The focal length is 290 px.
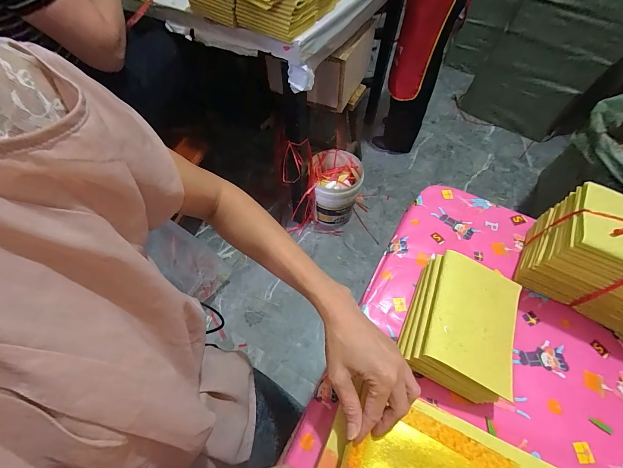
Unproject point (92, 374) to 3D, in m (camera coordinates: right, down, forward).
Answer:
(-0.130, 0.084, 0.174)

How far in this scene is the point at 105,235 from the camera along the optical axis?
0.636ft

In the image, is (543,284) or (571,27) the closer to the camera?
(543,284)

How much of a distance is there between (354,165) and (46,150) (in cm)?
121.4

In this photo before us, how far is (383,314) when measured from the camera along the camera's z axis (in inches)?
17.02

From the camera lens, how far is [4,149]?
0.469 ft

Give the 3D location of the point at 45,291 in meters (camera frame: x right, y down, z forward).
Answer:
(-0.155, 0.034, 0.170)

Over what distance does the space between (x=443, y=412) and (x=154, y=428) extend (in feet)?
0.958

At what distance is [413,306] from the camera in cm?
41.0

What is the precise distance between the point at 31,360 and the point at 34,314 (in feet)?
0.080

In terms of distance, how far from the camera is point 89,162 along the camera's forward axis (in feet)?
0.568

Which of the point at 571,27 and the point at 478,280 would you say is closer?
the point at 478,280

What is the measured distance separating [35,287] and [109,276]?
44 millimetres

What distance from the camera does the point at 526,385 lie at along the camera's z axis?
1.262ft

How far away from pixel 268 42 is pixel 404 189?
3.184 ft

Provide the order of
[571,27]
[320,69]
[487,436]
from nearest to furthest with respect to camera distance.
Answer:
[487,436]
[320,69]
[571,27]

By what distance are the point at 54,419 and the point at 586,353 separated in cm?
57.8

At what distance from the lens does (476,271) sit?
15.70 inches

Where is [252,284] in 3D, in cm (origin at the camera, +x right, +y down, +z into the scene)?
(-25.4, 21.9, 125.9)

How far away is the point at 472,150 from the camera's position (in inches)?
64.77

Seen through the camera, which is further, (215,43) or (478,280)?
(215,43)

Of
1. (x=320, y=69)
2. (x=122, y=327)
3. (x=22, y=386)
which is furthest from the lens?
(x=320, y=69)

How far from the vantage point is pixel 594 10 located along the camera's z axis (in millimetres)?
1099
